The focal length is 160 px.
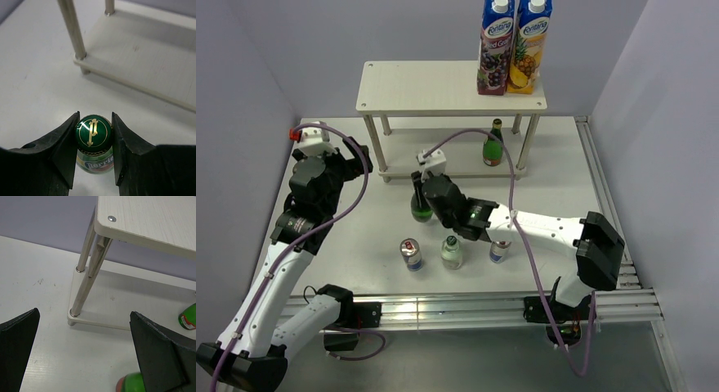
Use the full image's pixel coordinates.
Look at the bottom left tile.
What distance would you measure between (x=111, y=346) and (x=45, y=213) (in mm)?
477

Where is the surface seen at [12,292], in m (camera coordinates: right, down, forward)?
(-0.267, -0.006, 0.482)

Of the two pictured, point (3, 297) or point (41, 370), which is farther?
point (3, 297)

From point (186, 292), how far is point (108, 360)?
394 millimetres

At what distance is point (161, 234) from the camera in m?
0.23

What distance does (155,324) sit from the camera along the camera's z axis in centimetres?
11.0

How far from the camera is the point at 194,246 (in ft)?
0.76

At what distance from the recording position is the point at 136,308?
504 millimetres

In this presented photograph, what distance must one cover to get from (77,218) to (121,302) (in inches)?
12.43

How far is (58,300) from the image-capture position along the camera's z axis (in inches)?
20.20

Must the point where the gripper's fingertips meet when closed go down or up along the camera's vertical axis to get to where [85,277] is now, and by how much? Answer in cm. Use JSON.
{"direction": "up", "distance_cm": 5.0}

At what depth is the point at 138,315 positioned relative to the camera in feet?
0.42

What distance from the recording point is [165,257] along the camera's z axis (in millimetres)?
666

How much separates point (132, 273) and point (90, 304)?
0.30 meters

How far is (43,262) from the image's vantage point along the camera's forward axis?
57.7 centimetres

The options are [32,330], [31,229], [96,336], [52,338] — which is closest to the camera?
[32,330]

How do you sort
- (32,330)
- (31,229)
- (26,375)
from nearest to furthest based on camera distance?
(32,330) → (26,375) → (31,229)

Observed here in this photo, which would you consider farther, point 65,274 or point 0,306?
point 65,274

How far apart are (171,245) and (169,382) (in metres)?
0.19

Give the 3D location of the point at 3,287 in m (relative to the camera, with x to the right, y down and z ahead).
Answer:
(-0.294, -0.020, 0.481)

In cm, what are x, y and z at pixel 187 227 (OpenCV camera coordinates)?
(14.3, -10.5, 25.9)

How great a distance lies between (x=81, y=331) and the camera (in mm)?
480

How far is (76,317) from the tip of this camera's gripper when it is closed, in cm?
28.6

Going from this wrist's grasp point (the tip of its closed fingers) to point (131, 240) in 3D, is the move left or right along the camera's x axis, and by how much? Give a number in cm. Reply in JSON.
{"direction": "right", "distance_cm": 5.7}

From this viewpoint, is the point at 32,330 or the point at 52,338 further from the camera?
the point at 52,338

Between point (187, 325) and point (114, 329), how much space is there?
22.4 centimetres

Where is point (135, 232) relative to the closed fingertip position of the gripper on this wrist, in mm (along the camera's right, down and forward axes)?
(61, -99, 60)
